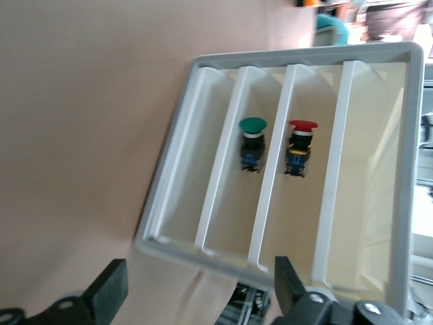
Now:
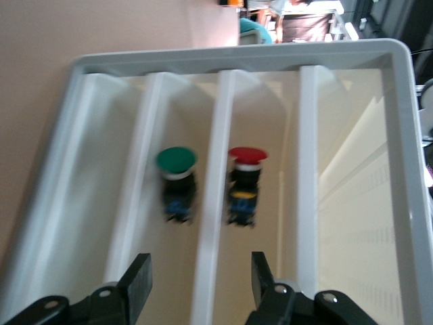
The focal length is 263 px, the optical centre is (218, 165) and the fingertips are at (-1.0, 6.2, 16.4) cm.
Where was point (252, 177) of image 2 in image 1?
[305, 140]
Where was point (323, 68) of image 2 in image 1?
[361, 62]
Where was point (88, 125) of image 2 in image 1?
[199, 102]
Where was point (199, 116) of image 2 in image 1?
[271, 96]
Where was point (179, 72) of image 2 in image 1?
[260, 66]
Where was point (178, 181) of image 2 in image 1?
[253, 139]
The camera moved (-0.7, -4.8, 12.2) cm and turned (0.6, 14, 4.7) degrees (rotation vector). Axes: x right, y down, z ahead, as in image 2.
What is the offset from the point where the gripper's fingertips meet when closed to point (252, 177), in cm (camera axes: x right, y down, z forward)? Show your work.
Match in image 1: (305, 140)
Lens distortion: small
Without the rotation = (305, 140) rotated by (-0.6, -14, -4.7) degrees = (236, 140)
Shift in y = 140 - 177 = -37 px
Pixels from centre = 140 - 165 = -25 px
Depth = (focal length * move down - pixels from centre * move ahead) / shift = (263 * (-4.8) - (-25) * 12.2) / (-37) = (-1262.4 - (-305)) / (-37) = -957.4 / (-37) = 25.9 cm
Right of the camera = (x - centre x) * depth / focal length = (252 - 218) * 25.9 / 263 = 3.3 cm
Down from the camera = (y - centre y) * depth / focal length = (177 - 165) * 25.9 / 263 = 1.2 cm
Offset = (right, down, depth) - fingertips = (3.3, 1.2, 25.9) - (-1.0, 6.2, 16.4) = (4.3, -5.0, 9.5) cm
Between the fingers? no
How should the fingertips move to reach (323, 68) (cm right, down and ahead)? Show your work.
Match in image 1: (361, 62)
Lens distortion: small
Without the rotation = (361, 62) rotated by (-0.6, -14, -4.7) degrees = (278, 66)
Shift in x = 278 - 323 = -45 px
Pixels from centre = 278 - 218 = 60 px
Depth = (focal length * move right - pixels from centre * move ahead) / shift = (263 * (-0.7) - 60 * 12.2) / (-45) = (-184.1 - 732) / (-45) = -916.1 / (-45) = 20.4 cm
Right of the camera = (x - centre x) * depth / focal length = (323 - 218) * 20.4 / 263 = 8.1 cm
Down from the camera = (y - centre y) * depth / focal length = (68 - 165) * 20.4 / 263 = -7.5 cm
Offset = (right, down, depth) - fingertips = (8.1, -7.5, 20.4) - (-1.0, 6.2, 16.4) = (9.1, -13.7, 4.0) cm
Between the fingers? no
